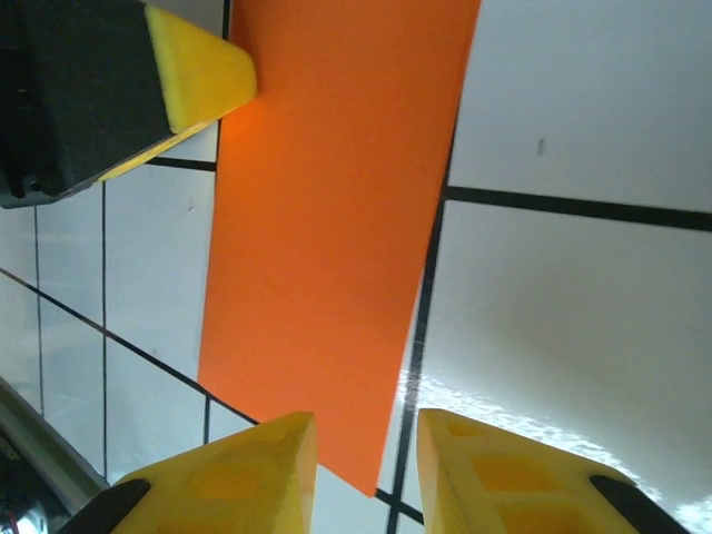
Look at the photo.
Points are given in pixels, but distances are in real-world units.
Tell me how far it is between the point at x=711, y=167 and the point at x=526, y=149. Roughly is fine.
about 4 centimetres
Tell me the distance from the camera to the point at x=125, y=48. Roughly is fine.
about 12 centimetres
Determine whether the point at x=298, y=327 or the point at x=526, y=149 is closer to the camera.
the point at x=526, y=149
Is the point at x=194, y=467 or is the point at x=190, y=109 the farther one from the camera?
the point at x=190, y=109
What depth would a depth sensor at the camera report for the point at x=164, y=78? Roughly is fine.
about 13 centimetres
The point at x=711, y=167 — depth? Roughly is fine.
about 9 centimetres
Distance between the point at x=190, y=109 and the point at x=194, y=467 please
Roughly is fine.
about 11 centimetres
how far is the point at x=125, y=48 from the point at x=298, y=327 in real life
Roughly is fine.
about 10 centimetres
